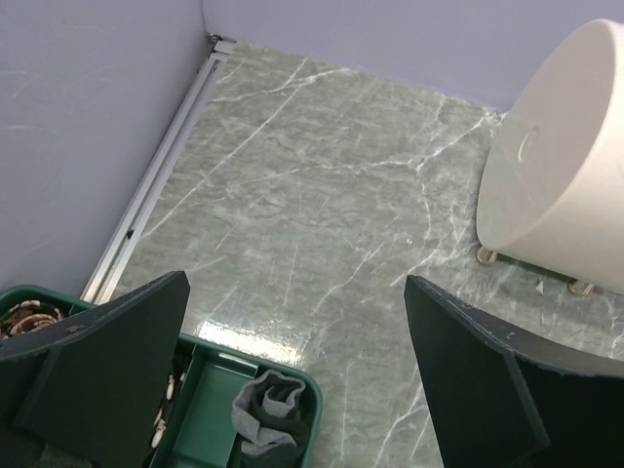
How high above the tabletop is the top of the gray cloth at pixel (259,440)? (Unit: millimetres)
Its top is 96 mm up.

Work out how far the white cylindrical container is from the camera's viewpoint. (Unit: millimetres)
328 mm from the camera.

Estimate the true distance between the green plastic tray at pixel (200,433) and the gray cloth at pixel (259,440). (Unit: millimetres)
My estimate is 100 mm.

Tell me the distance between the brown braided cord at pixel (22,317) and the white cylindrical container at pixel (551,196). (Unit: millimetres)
Roughly 488 mm in a straight line.

